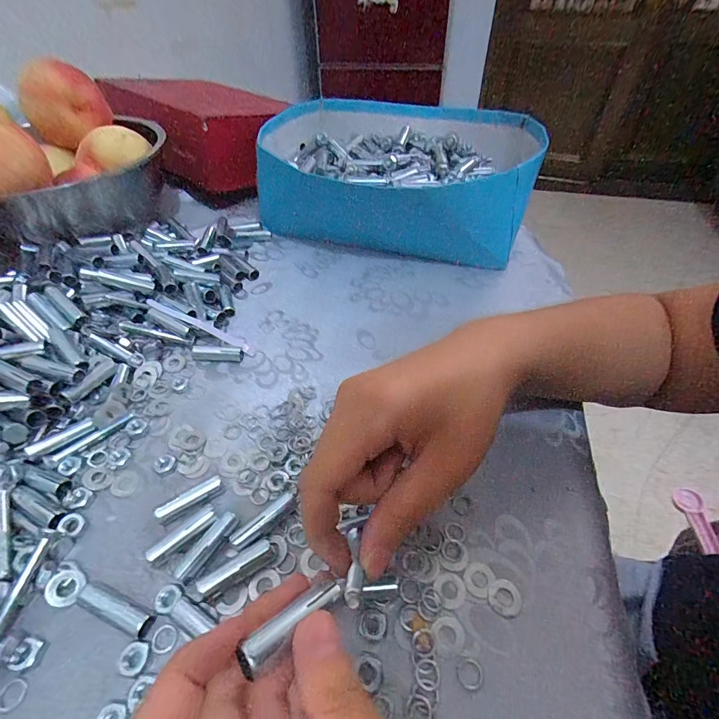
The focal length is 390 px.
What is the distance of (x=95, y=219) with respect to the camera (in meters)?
0.393

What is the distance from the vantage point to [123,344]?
304mm

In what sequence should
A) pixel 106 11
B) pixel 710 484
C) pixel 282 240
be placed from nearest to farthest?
pixel 282 240, pixel 106 11, pixel 710 484

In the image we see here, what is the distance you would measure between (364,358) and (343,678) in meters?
0.224

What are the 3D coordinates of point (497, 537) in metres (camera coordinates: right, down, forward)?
(0.077, 0.099, 0.219)

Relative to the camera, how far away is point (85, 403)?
10.61 inches

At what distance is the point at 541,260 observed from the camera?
425mm

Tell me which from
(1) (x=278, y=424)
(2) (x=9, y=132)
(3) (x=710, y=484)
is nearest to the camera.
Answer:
(1) (x=278, y=424)

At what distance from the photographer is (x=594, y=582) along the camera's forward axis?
7.99 inches

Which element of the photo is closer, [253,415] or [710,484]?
[253,415]

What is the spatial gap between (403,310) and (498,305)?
0.315ft

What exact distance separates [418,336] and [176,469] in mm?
208

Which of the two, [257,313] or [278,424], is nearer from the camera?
[278,424]

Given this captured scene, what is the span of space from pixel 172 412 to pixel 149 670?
15.0 centimetres

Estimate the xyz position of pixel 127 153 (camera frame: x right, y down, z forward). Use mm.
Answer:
(-248, -221, 419)

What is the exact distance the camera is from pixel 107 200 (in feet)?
1.291

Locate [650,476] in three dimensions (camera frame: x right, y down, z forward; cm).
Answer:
(78.8, 31.8, 106.4)

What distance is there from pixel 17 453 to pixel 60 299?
120 millimetres

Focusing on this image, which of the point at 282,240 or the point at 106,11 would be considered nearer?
the point at 282,240

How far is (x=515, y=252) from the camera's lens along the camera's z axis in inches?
16.70

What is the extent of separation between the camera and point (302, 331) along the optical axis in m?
0.340

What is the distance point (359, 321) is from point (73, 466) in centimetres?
23.1

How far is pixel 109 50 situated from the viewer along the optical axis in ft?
3.326
